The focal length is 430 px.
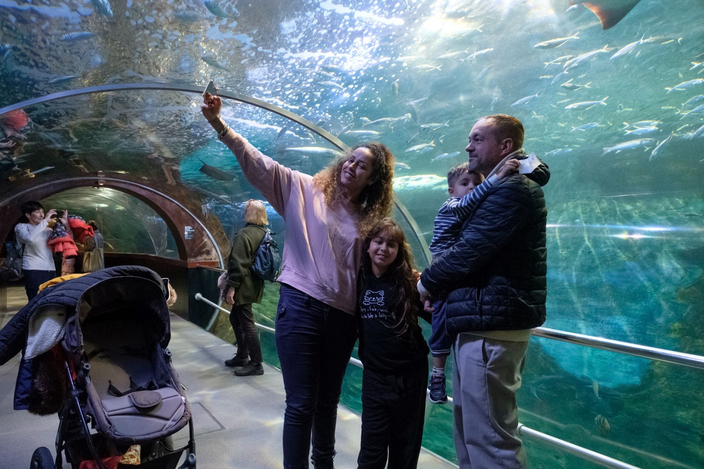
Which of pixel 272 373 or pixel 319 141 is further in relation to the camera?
pixel 319 141

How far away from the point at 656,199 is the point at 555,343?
16.8 ft

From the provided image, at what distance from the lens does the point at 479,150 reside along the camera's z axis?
158 cm

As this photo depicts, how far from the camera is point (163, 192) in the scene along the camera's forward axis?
9.85 metres

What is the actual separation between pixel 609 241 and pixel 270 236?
12317 millimetres

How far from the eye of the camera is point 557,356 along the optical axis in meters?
13.5

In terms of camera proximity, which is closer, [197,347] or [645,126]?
[197,347]

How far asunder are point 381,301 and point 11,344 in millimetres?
1709

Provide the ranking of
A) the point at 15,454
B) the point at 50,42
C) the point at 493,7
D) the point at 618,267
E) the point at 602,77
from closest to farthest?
the point at 15,454 < the point at 50,42 < the point at 493,7 < the point at 602,77 < the point at 618,267

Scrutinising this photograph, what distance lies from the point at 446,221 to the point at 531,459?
35.9ft

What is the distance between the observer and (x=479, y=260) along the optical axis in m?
1.39

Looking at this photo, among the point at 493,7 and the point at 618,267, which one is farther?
the point at 618,267

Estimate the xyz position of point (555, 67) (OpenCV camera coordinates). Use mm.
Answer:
(3953, -3240, 8297)

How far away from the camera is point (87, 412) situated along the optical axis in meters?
1.86

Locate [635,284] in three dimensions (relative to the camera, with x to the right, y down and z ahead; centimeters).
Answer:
(841, 149, 1266)

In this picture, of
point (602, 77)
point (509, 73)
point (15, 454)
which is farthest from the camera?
point (602, 77)

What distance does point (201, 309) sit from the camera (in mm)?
8586

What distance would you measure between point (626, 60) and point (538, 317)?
36.8 feet

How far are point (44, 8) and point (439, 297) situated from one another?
11.5 feet

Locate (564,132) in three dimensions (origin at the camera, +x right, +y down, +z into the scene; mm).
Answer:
(5993, -2886, 12016)

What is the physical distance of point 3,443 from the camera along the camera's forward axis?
2.70 meters

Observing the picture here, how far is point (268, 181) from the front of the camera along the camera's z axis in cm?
182

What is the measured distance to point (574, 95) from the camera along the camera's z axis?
35.1 feet
